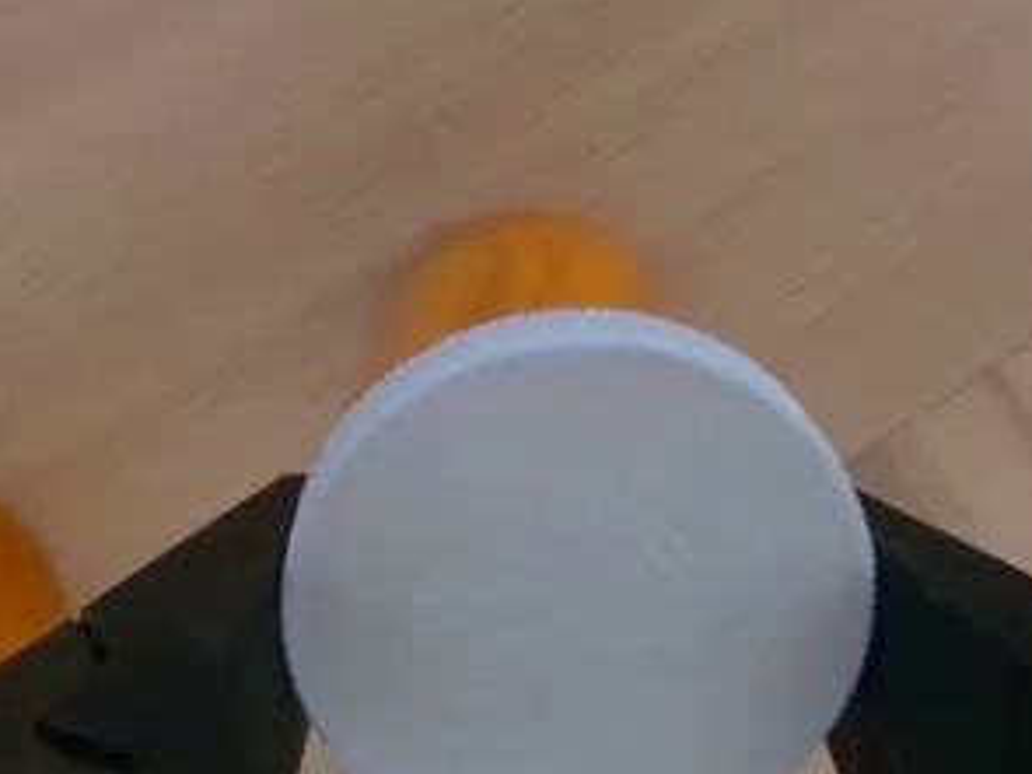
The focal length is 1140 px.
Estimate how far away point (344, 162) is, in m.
0.14
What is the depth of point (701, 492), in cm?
8.2
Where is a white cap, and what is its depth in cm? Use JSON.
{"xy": [582, 562], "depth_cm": 8.4}
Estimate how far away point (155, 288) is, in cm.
14.8
